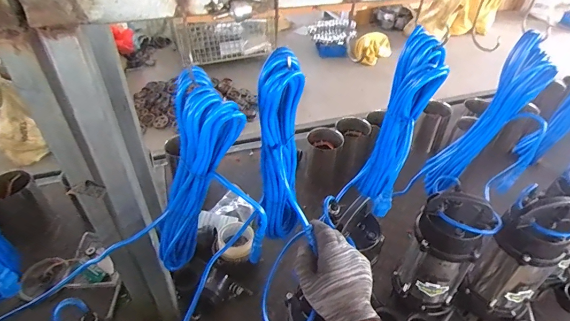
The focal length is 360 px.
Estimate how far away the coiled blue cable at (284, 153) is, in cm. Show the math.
Opposite edges: (277, 47), (284, 238)
Real size ≈ 30.7 cm
Apparent size = √((284 − 277)² + (238 − 47)²) = 191 px
Depth = focal length × real size ÷ apparent size = 360 × 30.7 ÷ 191 = 57.9 cm
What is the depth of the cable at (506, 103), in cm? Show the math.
Opposite edges: (541, 39), (426, 192)
Real size ≈ 36.6 cm
Apparent size = √((541 − 426)² + (192 − 39)²) = 191 px
Depth = focal length × real size ÷ apparent size = 360 × 36.6 ÷ 191 = 69.0 cm
